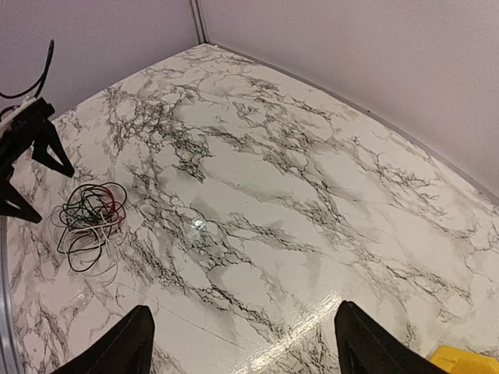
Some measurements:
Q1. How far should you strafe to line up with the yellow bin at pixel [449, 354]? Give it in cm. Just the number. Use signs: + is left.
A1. -19.2

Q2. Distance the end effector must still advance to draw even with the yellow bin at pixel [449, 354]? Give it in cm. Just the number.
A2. 1.5

